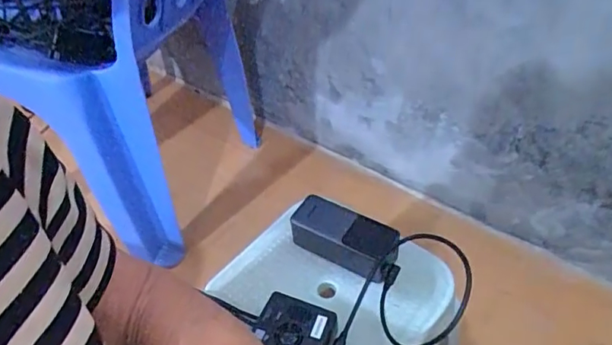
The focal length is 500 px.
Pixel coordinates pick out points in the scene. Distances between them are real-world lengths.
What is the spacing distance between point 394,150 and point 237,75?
398 millimetres

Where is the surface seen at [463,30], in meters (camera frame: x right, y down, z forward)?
(0.280, -0.253, 0.894)

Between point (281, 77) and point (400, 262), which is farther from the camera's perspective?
point (281, 77)

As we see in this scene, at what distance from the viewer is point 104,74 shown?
0.764 metres

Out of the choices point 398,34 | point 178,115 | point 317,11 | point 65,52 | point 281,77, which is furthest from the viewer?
point 178,115

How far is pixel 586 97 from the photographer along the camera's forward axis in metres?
0.791

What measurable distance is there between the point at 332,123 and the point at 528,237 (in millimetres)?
473

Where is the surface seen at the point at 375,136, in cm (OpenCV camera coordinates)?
(15.2, -7.8, 109.3)

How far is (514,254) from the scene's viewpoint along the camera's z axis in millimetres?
974

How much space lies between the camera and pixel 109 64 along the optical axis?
2.469 feet

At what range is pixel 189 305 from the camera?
295 mm

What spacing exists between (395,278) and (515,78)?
0.463m

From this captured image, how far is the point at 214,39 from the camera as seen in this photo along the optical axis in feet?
3.537

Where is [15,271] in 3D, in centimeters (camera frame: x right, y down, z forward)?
(-11.0, 3.7, 19.0)

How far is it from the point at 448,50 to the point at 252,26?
0.460 metres

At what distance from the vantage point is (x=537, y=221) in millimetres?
948

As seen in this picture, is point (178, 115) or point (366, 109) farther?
point (178, 115)

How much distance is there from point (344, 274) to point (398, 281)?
0.068 metres

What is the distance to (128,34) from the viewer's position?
0.738 meters

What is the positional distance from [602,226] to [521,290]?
7.02 inches

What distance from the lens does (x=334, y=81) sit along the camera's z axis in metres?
1.100

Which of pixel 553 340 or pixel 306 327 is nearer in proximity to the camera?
pixel 306 327

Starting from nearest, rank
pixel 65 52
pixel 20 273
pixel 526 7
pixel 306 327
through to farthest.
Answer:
pixel 20 273
pixel 306 327
pixel 65 52
pixel 526 7
